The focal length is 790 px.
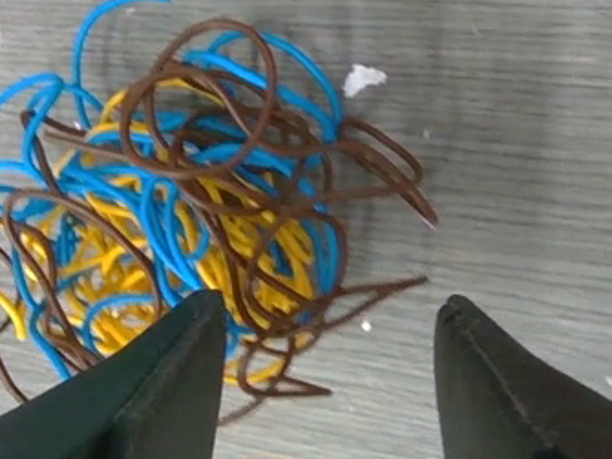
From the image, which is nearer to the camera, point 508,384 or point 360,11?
point 508,384

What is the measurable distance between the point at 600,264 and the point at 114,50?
13.2cm

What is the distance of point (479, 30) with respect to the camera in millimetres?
172

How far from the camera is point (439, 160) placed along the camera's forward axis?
18.4cm

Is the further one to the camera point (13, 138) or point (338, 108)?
point (13, 138)

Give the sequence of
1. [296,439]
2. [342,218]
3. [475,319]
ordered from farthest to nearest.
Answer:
[296,439] > [342,218] > [475,319]

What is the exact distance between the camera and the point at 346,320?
20.5cm

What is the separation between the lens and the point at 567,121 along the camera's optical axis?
17.0 centimetres

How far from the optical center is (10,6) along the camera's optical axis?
21.5 centimetres

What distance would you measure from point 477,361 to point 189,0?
12.6cm

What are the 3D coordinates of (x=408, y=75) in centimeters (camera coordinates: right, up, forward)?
(2.4, 3.5, 18.1)

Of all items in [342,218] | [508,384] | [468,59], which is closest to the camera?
[508,384]

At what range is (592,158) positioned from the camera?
0.171 metres

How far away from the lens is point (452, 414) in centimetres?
12.7

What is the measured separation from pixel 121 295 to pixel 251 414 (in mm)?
70

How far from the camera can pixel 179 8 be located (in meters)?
0.196

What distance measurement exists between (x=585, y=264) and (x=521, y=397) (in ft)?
0.315

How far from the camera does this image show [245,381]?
201mm

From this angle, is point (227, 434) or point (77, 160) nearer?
point (77, 160)

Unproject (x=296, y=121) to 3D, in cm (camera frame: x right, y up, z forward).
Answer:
(-0.2, 2.5, 18.7)

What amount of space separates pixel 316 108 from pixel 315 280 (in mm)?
41

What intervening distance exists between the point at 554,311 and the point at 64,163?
4.78 inches

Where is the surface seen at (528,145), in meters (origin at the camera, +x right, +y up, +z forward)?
(0.050, 0.019, 0.175)
